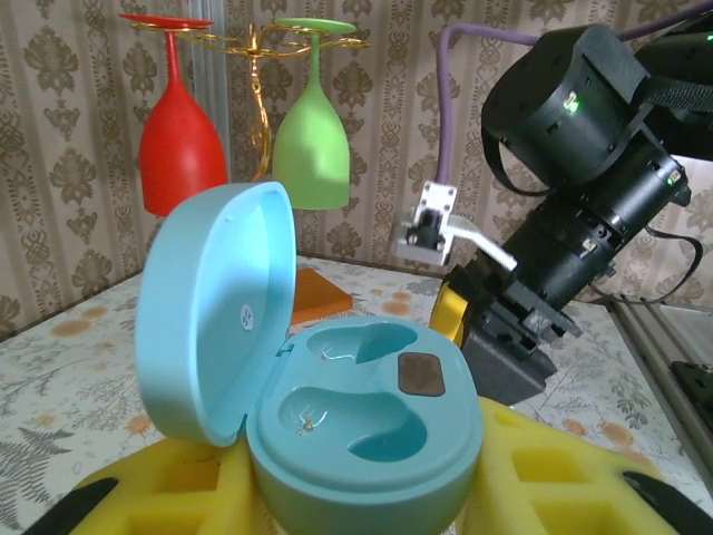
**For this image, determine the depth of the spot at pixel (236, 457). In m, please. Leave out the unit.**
0.067

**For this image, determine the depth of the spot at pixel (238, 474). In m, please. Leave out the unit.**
0.063

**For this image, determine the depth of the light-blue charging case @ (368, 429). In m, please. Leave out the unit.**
0.073

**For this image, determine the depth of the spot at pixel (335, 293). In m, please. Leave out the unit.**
0.612

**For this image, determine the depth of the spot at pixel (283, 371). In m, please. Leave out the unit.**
0.082

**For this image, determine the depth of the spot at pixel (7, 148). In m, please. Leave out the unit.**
0.472

